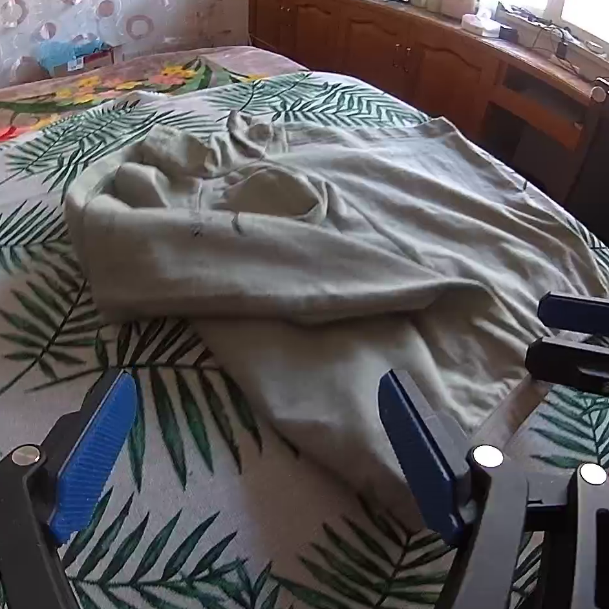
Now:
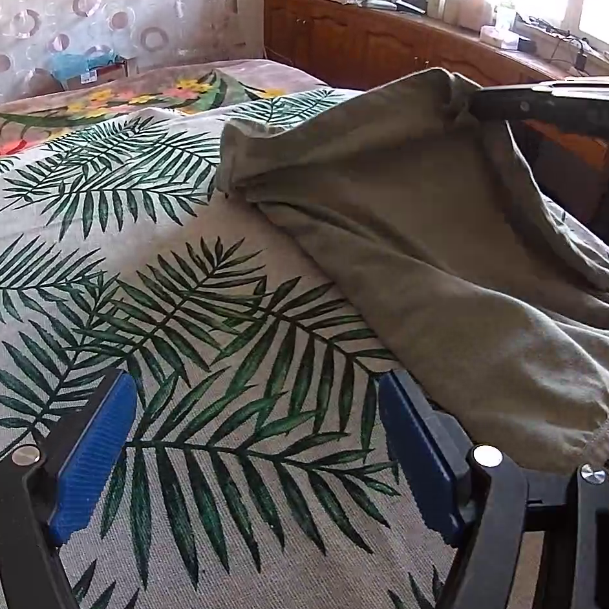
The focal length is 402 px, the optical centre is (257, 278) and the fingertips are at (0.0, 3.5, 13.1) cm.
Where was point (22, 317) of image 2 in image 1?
[29, 268]
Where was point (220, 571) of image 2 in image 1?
[205, 472]
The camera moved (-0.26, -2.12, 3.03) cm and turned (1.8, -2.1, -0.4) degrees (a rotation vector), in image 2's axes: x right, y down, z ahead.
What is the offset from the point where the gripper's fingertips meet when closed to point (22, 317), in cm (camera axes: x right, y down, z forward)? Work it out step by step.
Match in image 1: (29, 268)
Lens distortion: too large to triangulate
Depth by eye ≈ 19.3 cm
Right of the camera ≈ -12.9 cm
Down from the camera ≈ 2.2 cm
From the fingertips = (right, down, depth) − fingertips = (-12.9, 2.2, 19.3) − (0.0, 3.5, 13.1) = (-12.9, -1.3, 6.2) cm
Between the fingers? no
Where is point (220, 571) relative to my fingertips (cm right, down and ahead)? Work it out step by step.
Match in image 1: (205, 472)
Lens distortion: too large to triangulate
Depth by eye ≈ 11.3 cm
Right of the camera ≈ -1.3 cm
Down from the camera ≈ 10.3 cm
From the fingertips = (right, down, depth) − fingertips = (-1.3, 10.3, 11.3) − (0.0, 3.5, 13.1) = (-1.3, 6.8, -1.8) cm
Between the fingers? no
